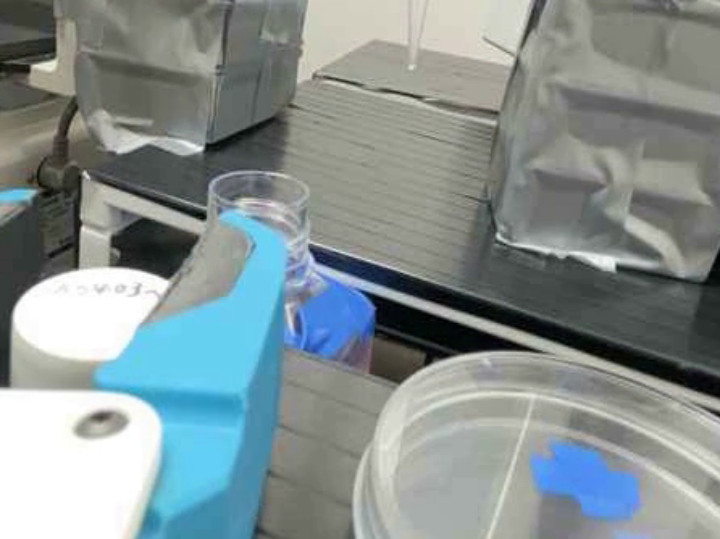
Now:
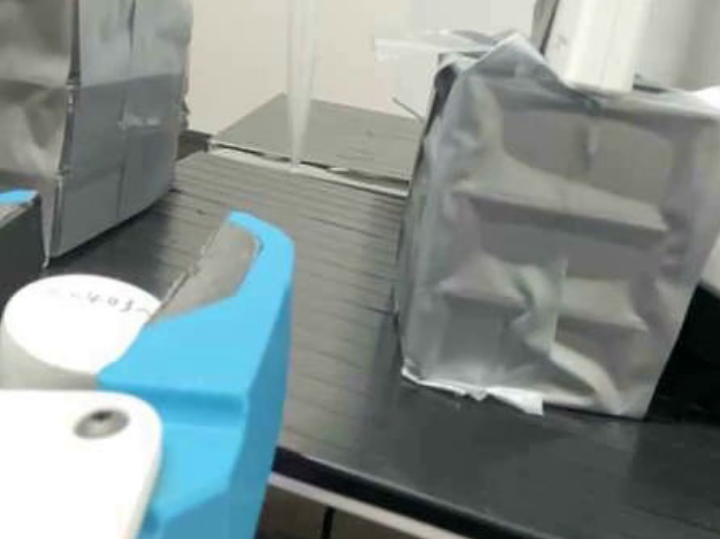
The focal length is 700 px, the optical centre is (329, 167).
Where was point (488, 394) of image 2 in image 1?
[569, 255]
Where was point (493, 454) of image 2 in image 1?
[572, 292]
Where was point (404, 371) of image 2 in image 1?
[498, 236]
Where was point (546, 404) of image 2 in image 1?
[619, 266]
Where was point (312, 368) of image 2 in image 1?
[421, 230]
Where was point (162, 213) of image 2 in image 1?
[284, 122]
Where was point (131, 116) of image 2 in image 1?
[267, 34]
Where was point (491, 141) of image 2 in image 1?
[581, 39]
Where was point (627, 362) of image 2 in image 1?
[692, 232]
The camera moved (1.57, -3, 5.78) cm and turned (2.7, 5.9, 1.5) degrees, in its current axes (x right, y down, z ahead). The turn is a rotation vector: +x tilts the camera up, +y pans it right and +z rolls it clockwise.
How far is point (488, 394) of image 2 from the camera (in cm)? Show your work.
Match in image 1: (569, 255)
Lens distortion: small
Corrected for the turn = (569, 255) rotated by (-2.7, -5.9, -1.5) degrees = (495, 280)
Shift in y = 280 - 394 = -114 px
Pixels from centre = 280 - 167 = 113 px
Depth = (focal length * move down - pixels from centre * move ahead) / shift = (700 * (-3) - 113 * 5.78) / (-114) = (-2100 - 653.14) / (-114) = -2753.14 / (-114) = 24.2 cm
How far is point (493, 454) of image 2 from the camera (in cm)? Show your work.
Match in image 1: (572, 292)
Lens distortion: small
Corrected for the turn = (572, 292) rotated by (-2.7, -5.9, -1.5) degrees = (499, 317)
Shift in y = 317 - 454 = -137 px
Pixels from centre = 317 - 167 = 150 px
Depth = (focal length * move down - pixels from centre * move ahead) / shift = (700 * (-3) - 150 * 5.78) / (-137) = (-2100 - 867) / (-137) = -2967 / (-137) = 21.7 cm
